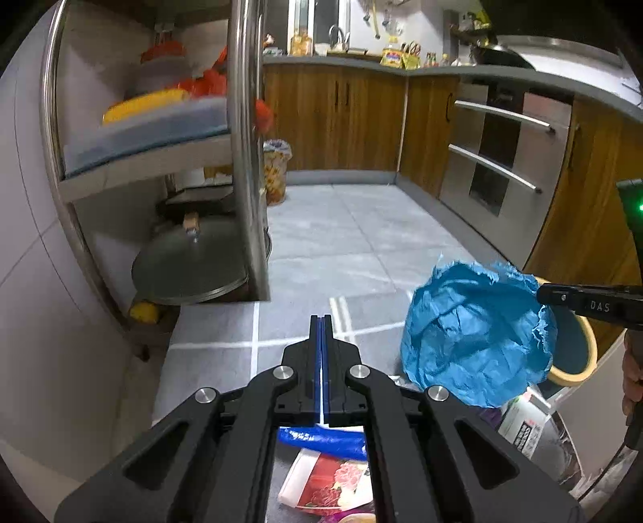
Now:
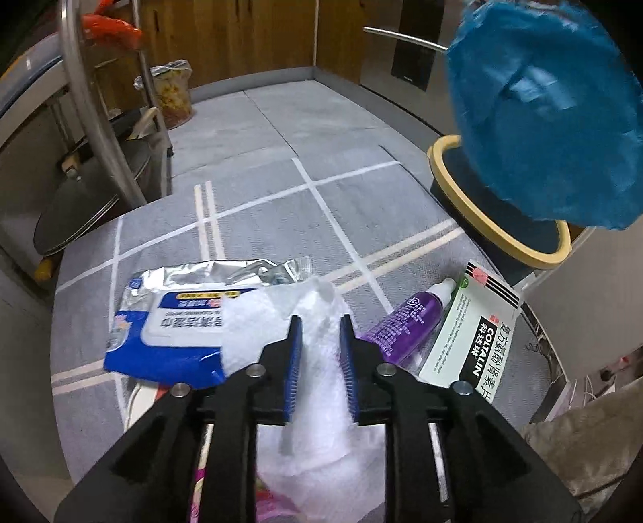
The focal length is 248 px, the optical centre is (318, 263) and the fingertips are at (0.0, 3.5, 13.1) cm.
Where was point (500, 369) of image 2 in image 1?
[530, 453]
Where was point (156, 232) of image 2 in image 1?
[298, 331]
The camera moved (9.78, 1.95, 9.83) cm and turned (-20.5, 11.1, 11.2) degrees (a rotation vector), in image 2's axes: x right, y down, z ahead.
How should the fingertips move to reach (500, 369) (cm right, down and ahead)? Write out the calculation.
Same point in image 1: (530, 453)
Lens distortion: too large to triangulate
Depth ≈ 14.7 cm
Right of the camera ≈ 14.8 cm
Down from the camera ≈ 8.6 cm
Offset = (right, down, depth) - fingertips = (14.8, 8.6, 14.7) - (0.0, 3.5, 13.1) = (14.8, 5.1, 1.6) cm
Would closing now pinch that exact spot? no
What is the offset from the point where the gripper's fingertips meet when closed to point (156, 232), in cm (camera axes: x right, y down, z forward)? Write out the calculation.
Same point in image 1: (298, 331)
Lens distortion: too large to triangulate
Depth ≈ 23.5 cm
Right of the camera ≈ -18.3 cm
Down from the camera ≈ -3.5 cm
Offset = (right, down, depth) - fingertips = (-18.3, -3.5, 23.5) - (0.0, 3.5, 13.1) = (-18.3, -7.0, 10.4) cm
Would closing now pinch that exact spot? no
